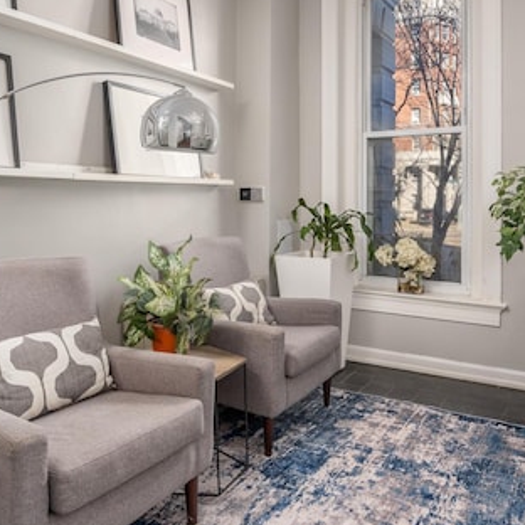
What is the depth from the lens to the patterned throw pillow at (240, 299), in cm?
273.0
